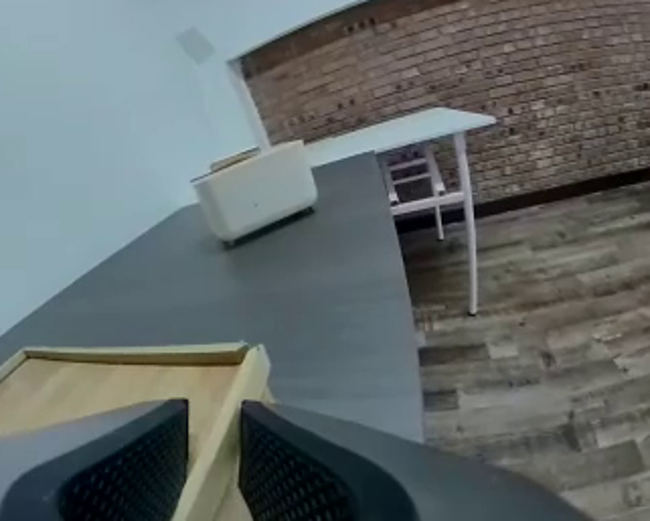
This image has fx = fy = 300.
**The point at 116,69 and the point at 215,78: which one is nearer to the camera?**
the point at 116,69

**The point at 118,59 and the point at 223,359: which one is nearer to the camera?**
the point at 223,359

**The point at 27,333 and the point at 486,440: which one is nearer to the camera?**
the point at 27,333

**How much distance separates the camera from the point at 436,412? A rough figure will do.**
89cm

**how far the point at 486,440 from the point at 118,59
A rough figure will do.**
174cm

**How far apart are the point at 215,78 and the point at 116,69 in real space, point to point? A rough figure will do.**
71cm

